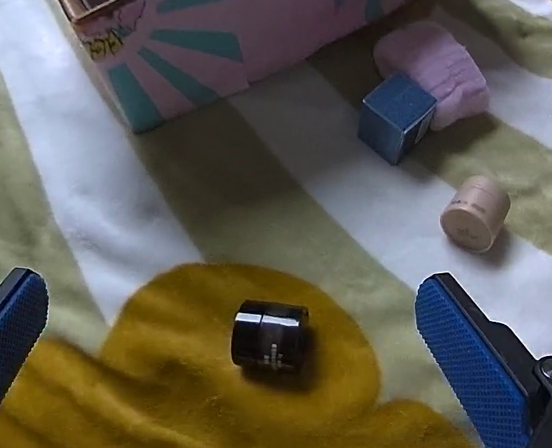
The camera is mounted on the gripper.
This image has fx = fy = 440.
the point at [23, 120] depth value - 28.9cm
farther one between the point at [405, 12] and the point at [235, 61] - The point at [405, 12]
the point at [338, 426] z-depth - 19.8cm
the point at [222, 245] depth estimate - 25.3cm
